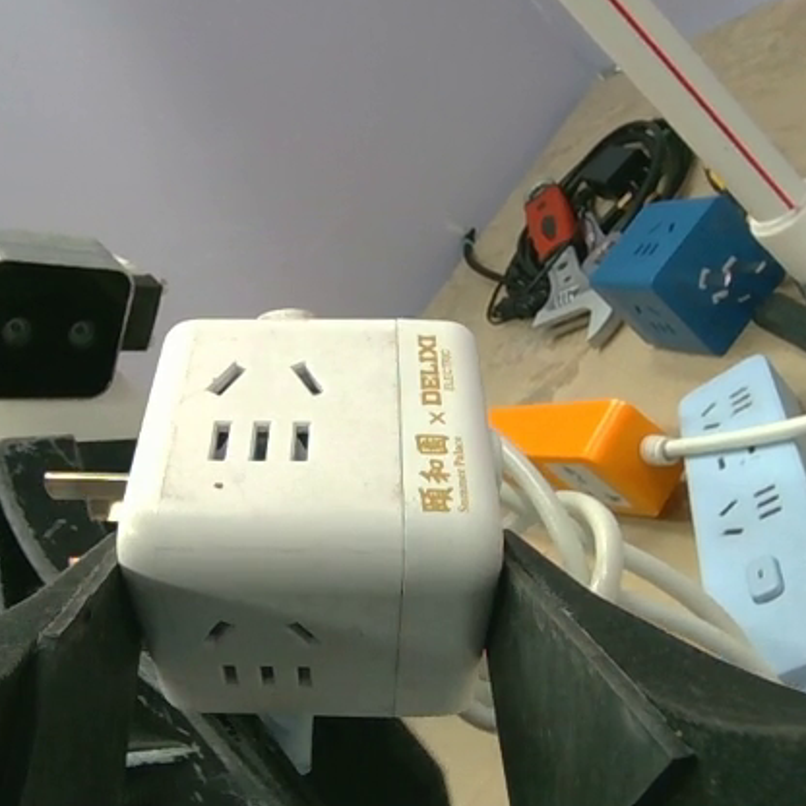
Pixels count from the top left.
[request] Which side of the blue power strip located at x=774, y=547 would I tap, right or left as seen in the image, to move it closer to the white socket block located at x=307, y=522?
A. right
B. left
[reply] A
[request] To list the blue power strip ahead of the white socket block located at x=307, y=522 when naming things across the image from one edge to the other, which edge, left or right, do you begin at?
A. right
B. left
[reply] A
[request] If I tell someone to run a cable straight from the camera to one object, which needs less cable, the blue power strip or the white socket block located at x=307, y=522?
A. the blue power strip
B. the white socket block
[reply] B
[request] Advising a photographer using on-camera flash on two matching objects: which risks being overexposed, the blue power strip or the white socket block located at x=307, y=522?
A. the white socket block
B. the blue power strip
[reply] A
